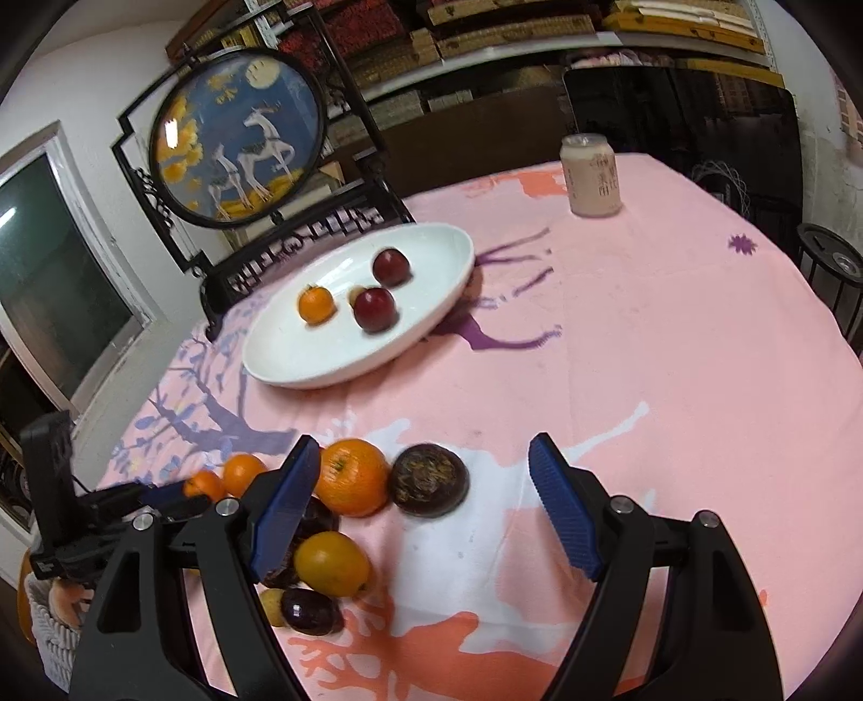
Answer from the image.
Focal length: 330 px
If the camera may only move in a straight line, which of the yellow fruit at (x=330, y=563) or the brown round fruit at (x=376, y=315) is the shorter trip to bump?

the yellow fruit

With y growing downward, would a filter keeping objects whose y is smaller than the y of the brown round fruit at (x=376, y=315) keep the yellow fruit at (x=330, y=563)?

no

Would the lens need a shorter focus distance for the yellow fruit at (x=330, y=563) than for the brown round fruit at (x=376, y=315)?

yes

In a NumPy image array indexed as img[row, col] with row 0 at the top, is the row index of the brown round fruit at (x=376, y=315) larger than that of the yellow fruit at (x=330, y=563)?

no

